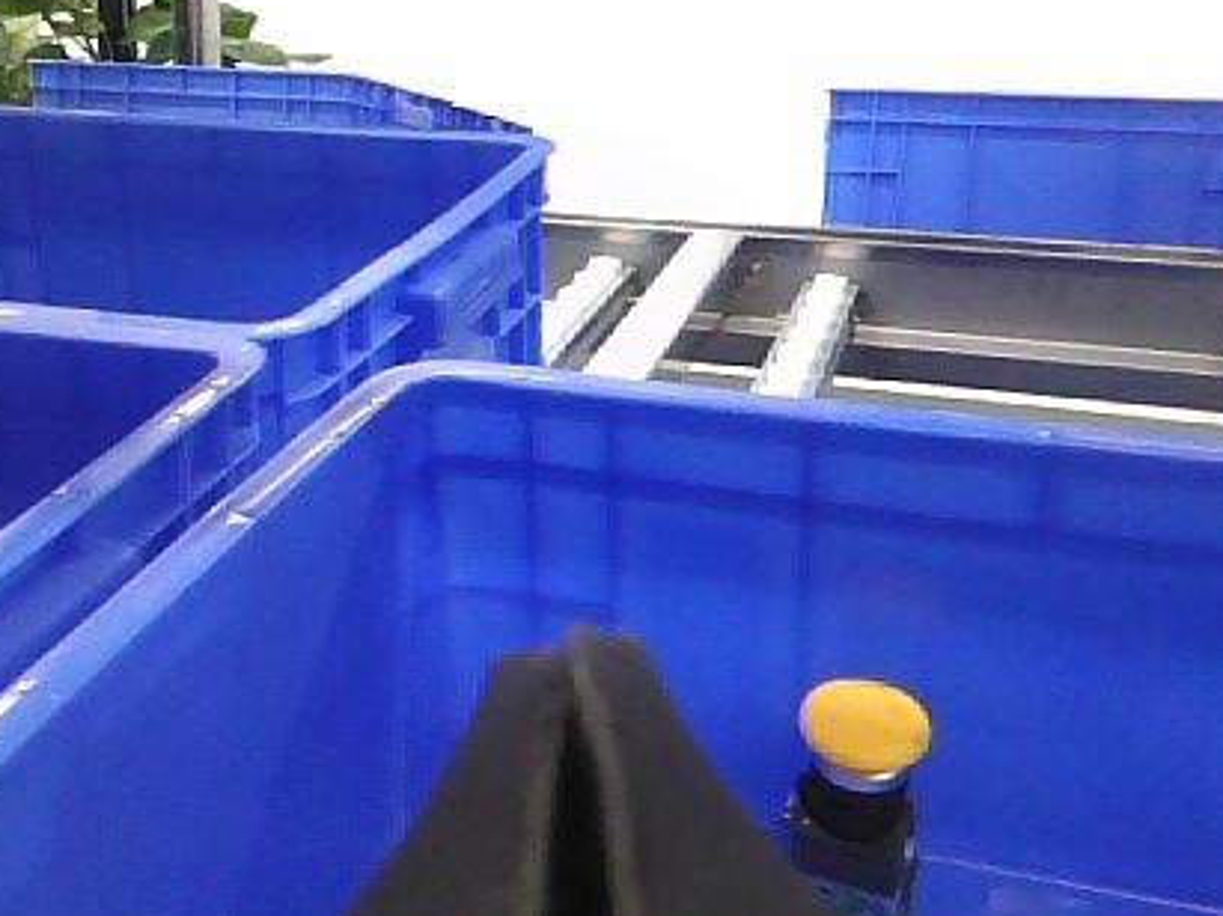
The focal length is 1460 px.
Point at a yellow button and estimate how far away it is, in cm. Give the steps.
Location: (864, 727)
Endpoints: (801, 727), (929, 727)
Apparent span = 929 - 801 = 128 px
Real span ≈ 3.7 cm
Distance from the camera = focal length × real span / apparent span = 1460 × 3.7 / 128 = 42.2 cm
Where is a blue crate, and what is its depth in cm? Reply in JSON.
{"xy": [1209, 667], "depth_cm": 44.0}
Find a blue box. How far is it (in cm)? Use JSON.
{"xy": [1123, 171], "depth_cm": 143.7}
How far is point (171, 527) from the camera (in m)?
0.458
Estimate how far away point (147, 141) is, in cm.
86.0
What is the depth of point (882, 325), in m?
1.137
